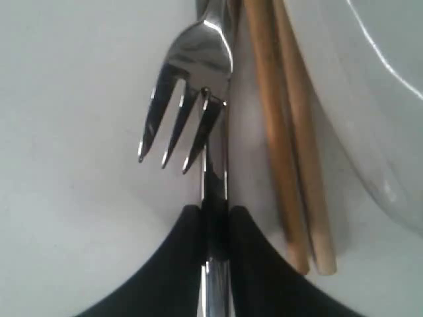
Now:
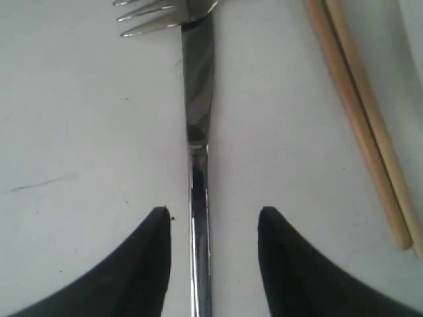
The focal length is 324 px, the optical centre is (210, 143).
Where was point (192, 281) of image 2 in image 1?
out of view
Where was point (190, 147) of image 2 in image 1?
out of view
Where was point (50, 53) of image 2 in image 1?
out of view
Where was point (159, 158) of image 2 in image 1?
out of view
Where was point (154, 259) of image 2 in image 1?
on the gripper
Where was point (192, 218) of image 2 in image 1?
out of view
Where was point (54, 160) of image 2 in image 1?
out of view
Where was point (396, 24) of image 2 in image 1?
out of view
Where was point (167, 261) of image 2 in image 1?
on the gripper
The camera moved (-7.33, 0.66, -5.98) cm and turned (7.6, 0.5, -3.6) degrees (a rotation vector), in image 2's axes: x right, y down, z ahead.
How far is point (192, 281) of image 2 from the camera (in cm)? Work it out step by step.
In image 1: out of view, so can't triangulate
Estimated depth ~ 17.3 cm
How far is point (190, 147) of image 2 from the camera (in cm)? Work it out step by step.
In image 1: out of view, so can't triangulate
Estimated depth ~ 17.3 cm
